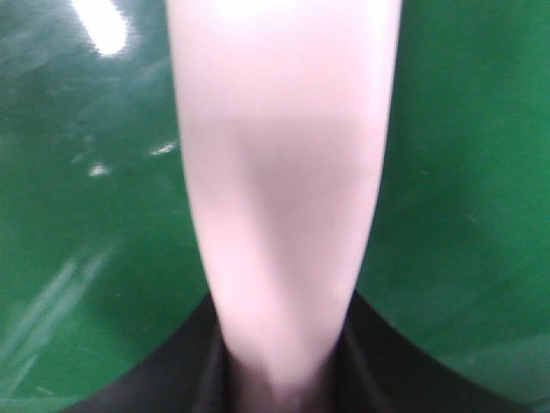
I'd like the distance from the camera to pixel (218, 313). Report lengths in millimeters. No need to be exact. 90
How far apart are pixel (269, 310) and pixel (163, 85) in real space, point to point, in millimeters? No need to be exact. 73
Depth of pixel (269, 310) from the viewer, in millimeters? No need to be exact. 87
